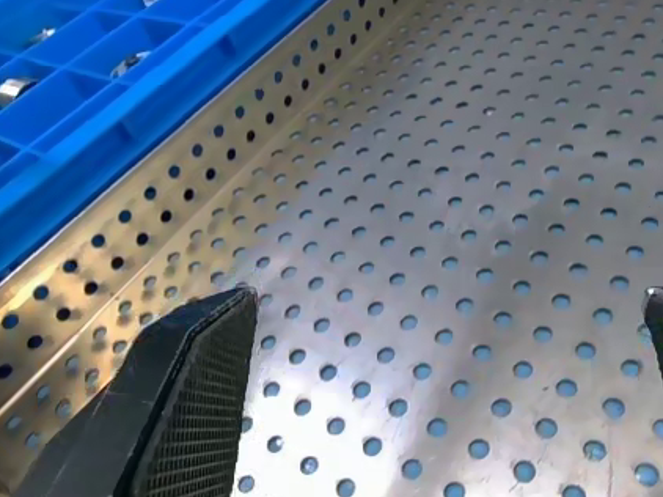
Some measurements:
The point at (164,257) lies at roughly 0.29 meters from the camera.
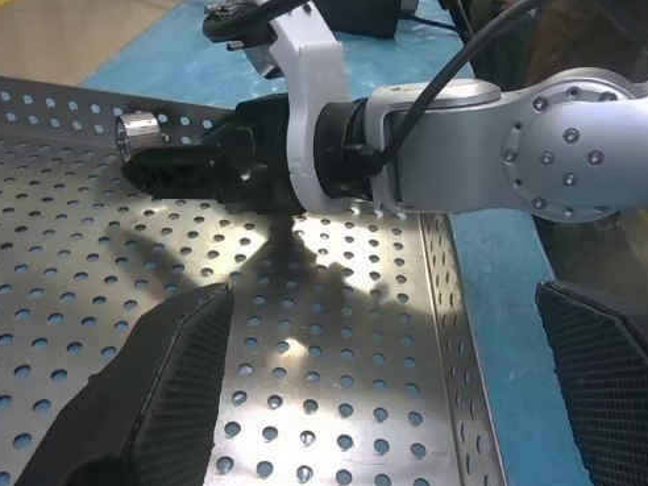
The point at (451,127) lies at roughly 0.22 meters from the camera.
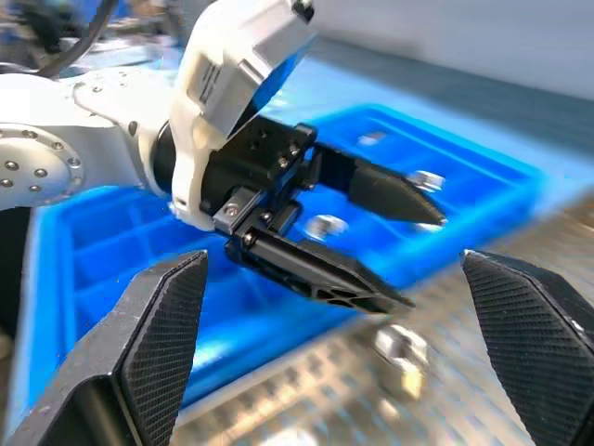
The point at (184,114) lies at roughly 0.14 meters from the camera.
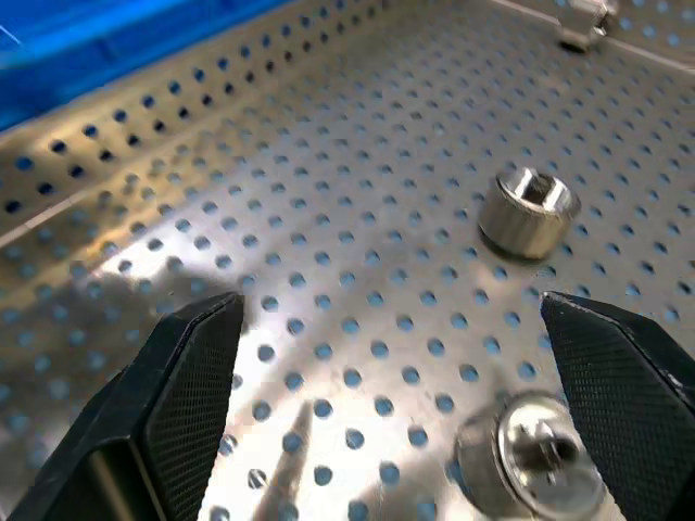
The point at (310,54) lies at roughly 0.26 meters from the camera.
